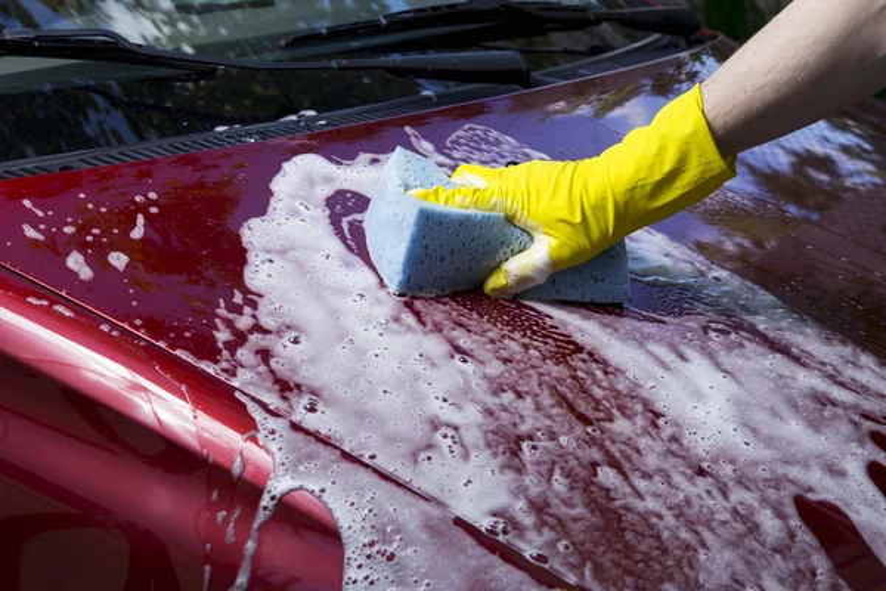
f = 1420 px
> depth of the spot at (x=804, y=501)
936 mm.
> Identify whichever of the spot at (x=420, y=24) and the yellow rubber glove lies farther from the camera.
The spot at (x=420, y=24).
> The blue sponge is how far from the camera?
1059 mm.
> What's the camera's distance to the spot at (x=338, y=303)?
995 mm.
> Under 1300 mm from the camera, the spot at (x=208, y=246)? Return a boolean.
True
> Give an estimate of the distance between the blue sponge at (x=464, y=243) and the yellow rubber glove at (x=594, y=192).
123 mm.
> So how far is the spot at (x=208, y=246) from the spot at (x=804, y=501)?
443 mm.
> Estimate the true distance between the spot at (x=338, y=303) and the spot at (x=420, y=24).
421 mm.
